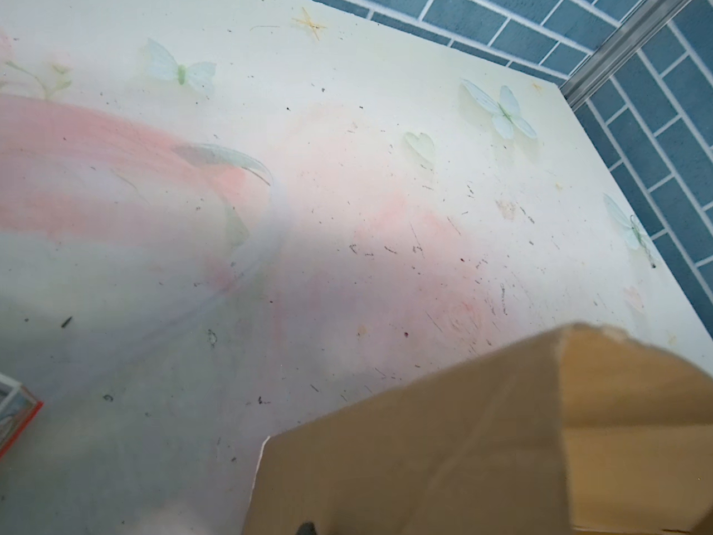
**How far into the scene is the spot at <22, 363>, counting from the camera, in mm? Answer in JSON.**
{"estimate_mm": 142}

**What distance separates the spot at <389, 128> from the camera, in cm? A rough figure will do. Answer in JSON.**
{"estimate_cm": 34}

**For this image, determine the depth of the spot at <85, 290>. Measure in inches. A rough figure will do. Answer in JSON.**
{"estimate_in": 7}

